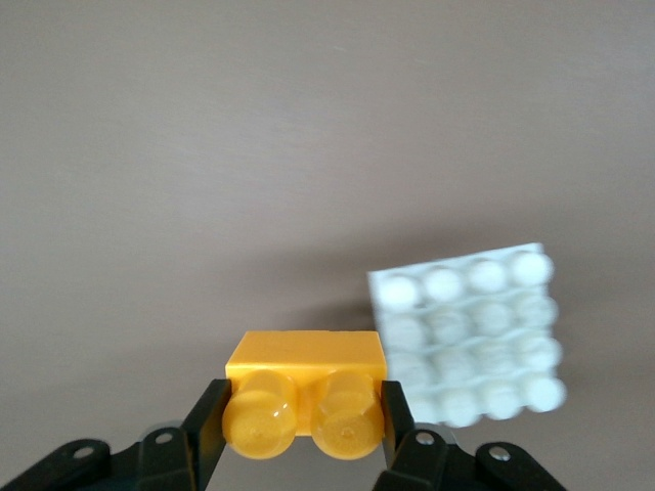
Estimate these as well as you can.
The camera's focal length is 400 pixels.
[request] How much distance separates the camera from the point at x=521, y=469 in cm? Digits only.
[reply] 9.8
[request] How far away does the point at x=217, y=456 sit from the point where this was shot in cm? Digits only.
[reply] 14.2
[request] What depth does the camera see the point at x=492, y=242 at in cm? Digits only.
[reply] 29.9
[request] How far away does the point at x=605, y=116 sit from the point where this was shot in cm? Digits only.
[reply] 29.0
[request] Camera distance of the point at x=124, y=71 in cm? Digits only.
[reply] 27.6
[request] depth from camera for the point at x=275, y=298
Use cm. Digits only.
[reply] 29.9
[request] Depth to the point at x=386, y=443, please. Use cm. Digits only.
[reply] 13.4
